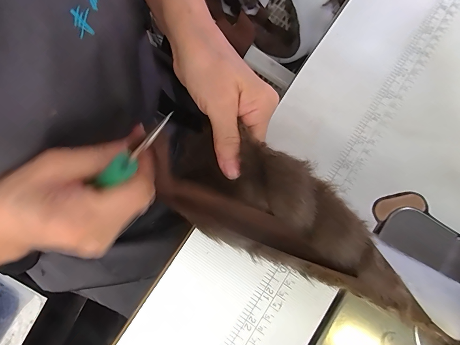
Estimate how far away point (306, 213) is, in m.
0.180
